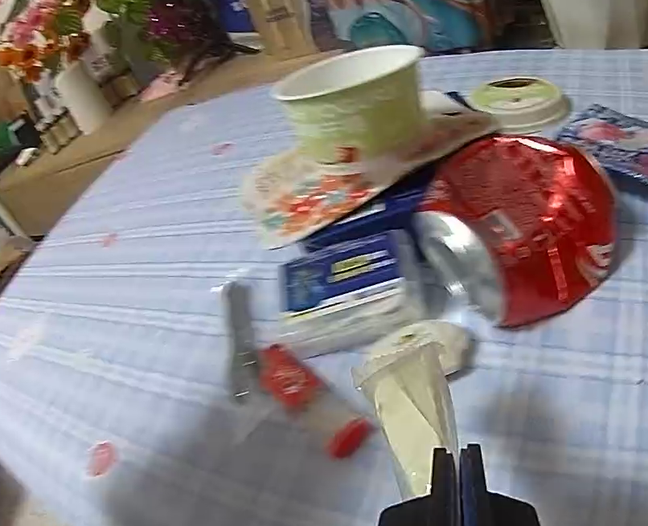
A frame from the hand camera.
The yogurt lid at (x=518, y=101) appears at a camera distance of 37.7 cm.
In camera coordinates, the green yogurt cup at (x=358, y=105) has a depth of 24.9 cm.
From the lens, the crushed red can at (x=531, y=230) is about 23.2 cm away.
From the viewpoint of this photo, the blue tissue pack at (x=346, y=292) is 26.2 cm away.
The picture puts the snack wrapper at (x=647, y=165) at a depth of 26.3 cm.
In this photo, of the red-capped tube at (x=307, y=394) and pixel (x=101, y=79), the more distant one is pixel (x=101, y=79).
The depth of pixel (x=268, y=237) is 30.6 cm.
